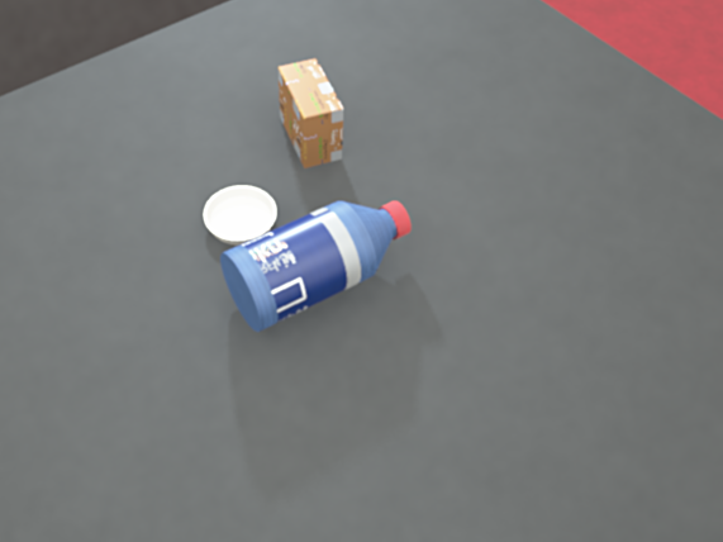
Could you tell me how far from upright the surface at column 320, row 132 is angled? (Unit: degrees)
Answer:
0
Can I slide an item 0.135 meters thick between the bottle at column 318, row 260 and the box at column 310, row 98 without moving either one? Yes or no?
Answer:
no
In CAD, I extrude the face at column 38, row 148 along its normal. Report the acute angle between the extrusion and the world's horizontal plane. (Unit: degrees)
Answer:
90
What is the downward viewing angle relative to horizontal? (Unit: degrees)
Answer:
53
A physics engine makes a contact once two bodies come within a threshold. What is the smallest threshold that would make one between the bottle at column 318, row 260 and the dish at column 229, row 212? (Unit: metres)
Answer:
0.031
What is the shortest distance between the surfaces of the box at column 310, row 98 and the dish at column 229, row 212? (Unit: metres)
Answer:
0.054
